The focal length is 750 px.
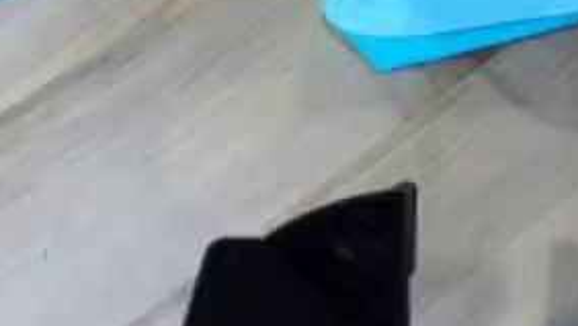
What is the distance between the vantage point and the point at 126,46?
17.51 inches

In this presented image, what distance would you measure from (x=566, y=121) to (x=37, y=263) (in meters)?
0.301

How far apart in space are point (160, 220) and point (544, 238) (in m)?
0.212

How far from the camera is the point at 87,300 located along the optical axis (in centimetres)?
41.8

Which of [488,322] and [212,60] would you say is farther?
[212,60]

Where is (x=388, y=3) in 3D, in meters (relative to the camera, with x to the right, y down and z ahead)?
(0.052, -0.083, 0.384)

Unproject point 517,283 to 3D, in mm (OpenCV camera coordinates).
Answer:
(126, 67, 399)

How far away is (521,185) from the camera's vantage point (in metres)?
0.410

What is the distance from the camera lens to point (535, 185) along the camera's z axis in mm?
409

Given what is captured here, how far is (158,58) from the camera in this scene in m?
0.442

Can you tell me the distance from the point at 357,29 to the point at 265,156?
0.287 ft

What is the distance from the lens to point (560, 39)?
42.5 centimetres

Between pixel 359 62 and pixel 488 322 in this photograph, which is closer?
pixel 488 322

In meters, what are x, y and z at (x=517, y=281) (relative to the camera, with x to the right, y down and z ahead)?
(0.126, 0.066, 0.399)

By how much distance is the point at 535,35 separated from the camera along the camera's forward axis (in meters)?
0.423

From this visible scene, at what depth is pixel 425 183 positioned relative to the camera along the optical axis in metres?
0.415

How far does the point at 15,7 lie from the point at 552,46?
308 millimetres

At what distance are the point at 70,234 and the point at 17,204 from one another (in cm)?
3.3

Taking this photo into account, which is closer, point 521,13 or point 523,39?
point 521,13

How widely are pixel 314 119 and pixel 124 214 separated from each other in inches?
4.51

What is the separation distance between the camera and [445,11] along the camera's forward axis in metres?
0.390
